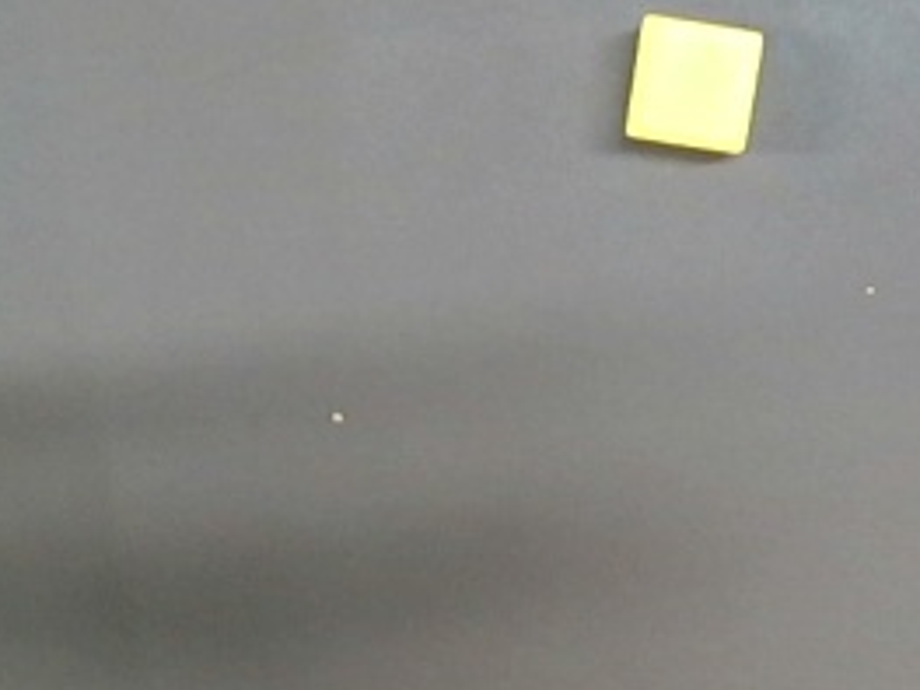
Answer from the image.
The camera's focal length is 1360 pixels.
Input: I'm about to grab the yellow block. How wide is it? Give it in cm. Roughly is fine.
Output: 5 cm
